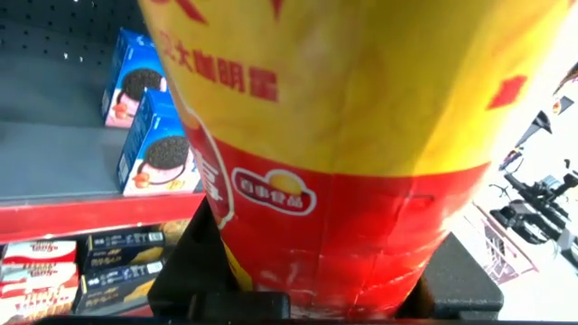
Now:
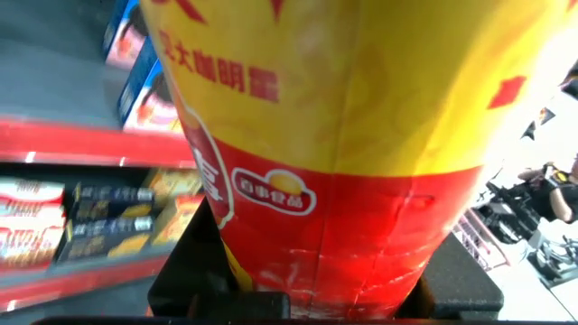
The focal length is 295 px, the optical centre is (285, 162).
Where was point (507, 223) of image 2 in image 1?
[532, 223]
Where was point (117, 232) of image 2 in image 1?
[131, 277]
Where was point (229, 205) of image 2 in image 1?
on the gripper
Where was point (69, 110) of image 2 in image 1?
[70, 184]
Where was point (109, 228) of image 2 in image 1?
[123, 274]
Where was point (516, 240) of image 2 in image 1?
[544, 240]
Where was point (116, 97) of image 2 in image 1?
[114, 162]
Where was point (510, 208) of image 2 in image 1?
[534, 208]
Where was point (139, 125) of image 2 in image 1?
[138, 187]
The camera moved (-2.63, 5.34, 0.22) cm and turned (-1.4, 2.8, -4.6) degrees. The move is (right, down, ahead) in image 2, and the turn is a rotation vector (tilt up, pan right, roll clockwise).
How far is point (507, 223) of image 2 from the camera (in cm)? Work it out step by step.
Same point in image 1: (532, 223)
Lens distortion: small
Corrected for the turn = (532, 223) rotated by (1.4, -2.8, 4.6) degrees = (502, 232)
Disparity in y = 232 - 223 = 9 px, too small to triangulate
Depth ~ 185.9 cm
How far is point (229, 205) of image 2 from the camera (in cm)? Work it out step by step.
Same point in image 1: it moves with the camera, so can't triangulate
Depth ~ 6.0 cm
